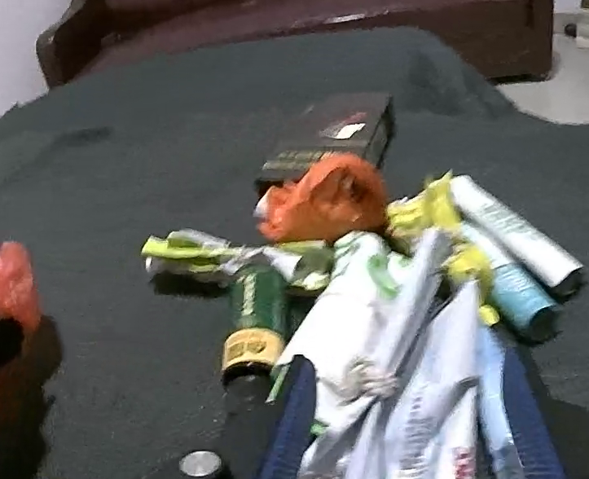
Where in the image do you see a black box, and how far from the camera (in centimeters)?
(332, 135), 26.8 centimeters

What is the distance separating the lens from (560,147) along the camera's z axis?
0.25m

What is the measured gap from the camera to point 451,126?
0.29 meters

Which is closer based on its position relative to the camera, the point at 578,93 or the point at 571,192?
the point at 571,192

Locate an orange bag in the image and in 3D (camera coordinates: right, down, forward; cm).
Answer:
(327, 192), at (1.4, -1.9, 20.9)

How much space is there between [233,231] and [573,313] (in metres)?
0.17

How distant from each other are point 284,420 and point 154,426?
11.1 centimetres

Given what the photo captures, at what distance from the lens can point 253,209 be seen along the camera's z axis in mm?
273

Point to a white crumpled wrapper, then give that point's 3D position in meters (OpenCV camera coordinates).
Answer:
(401,444), at (0.028, 0.058, 0.131)

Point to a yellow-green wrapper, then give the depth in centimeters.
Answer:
[189,254], 22.7 centimeters

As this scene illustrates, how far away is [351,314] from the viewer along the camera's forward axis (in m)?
0.17

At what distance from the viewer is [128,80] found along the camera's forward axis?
0.57 metres

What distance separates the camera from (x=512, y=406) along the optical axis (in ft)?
0.31

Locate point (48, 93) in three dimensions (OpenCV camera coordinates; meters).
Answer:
(-0.364, -0.203, 0.637)

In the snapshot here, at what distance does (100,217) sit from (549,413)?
11.44 inches

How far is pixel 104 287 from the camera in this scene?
0.830 feet

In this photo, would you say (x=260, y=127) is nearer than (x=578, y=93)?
Yes

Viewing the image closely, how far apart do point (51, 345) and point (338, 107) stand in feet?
0.68

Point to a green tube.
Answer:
[255, 314]

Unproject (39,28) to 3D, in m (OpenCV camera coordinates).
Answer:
(-1.133, -0.868, 1.798)

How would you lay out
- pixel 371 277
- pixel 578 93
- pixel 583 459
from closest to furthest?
pixel 583 459, pixel 371 277, pixel 578 93

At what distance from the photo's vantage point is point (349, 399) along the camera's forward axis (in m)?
0.14
